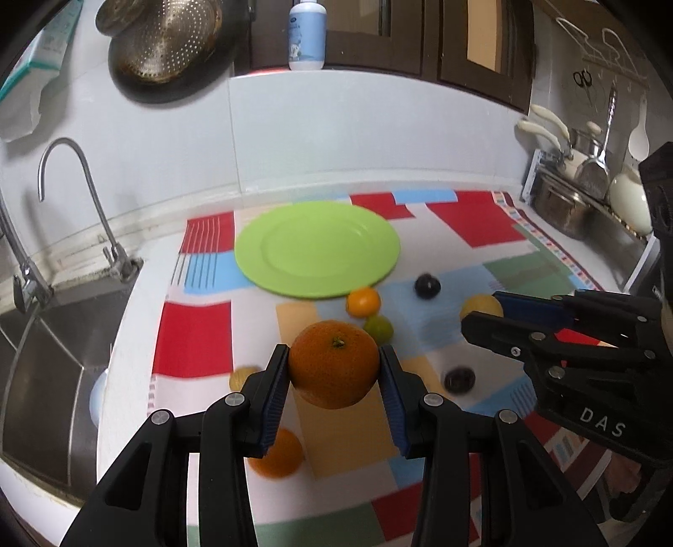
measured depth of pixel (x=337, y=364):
9.6 centimeters
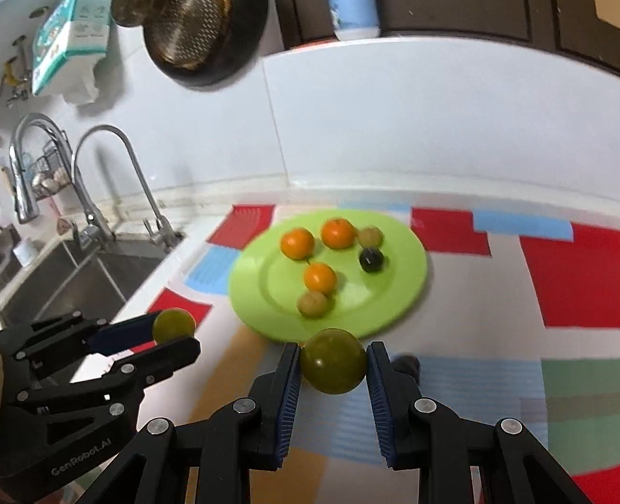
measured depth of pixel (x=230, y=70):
33.9 centimeters
